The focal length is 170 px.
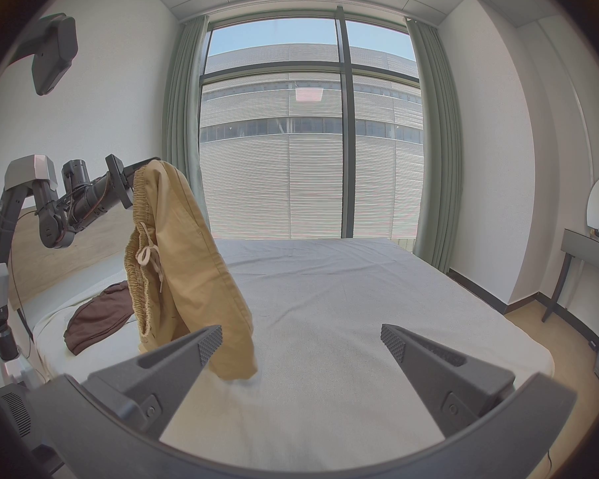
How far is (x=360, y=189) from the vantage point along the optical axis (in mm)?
1442

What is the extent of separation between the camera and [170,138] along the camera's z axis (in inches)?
45.64

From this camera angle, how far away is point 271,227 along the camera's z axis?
1605 mm

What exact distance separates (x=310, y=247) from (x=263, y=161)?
897 millimetres

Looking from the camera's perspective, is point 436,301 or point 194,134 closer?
point 436,301

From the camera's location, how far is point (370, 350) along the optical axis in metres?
0.37

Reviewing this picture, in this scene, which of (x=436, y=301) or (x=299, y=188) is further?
(x=299, y=188)

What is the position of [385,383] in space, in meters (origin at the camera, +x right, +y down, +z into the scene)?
(0.182, 0.306, 0.271)

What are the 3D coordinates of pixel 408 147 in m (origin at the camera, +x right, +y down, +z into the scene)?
(1.026, -0.873, 1.328)

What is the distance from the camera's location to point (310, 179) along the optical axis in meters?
1.51

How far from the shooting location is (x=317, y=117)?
1370 millimetres

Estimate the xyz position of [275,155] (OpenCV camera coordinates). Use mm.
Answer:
(-219, -756, 1442)

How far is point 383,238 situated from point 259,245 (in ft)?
3.54

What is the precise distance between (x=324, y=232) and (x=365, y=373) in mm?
1385

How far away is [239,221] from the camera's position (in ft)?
5.16

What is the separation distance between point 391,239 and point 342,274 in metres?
1.02

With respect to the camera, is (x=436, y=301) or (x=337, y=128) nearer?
(x=436, y=301)

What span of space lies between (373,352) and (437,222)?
1539 mm

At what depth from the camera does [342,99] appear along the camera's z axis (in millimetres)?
1299

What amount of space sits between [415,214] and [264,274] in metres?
1.52

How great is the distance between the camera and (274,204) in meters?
1.55
